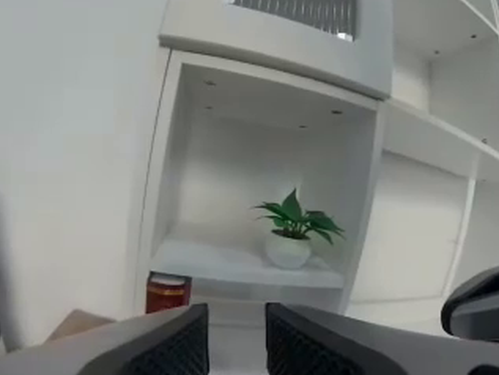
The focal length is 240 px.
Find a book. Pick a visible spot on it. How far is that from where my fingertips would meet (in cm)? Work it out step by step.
Where the fingertips would meet: pixel (254, 295), depth ~ 11.0 cm
Book: pixel (167, 293), depth ~ 25.3 cm
Ahead = object depth - fingertip depth = 25.3 - 11.0 = 14.3 cm
Right of the fingertips ~ -8.9 cm
Down from the fingertips ~ 7.0 cm
Total distance = sqrt(ahead**2 + right**2 + down**2) = sqrt(14.3**2 + (-8.9)**2 + 7.0**2) = 18.2 cm
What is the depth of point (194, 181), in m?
0.56
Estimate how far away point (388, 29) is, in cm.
26.9
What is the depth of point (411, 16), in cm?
42.8
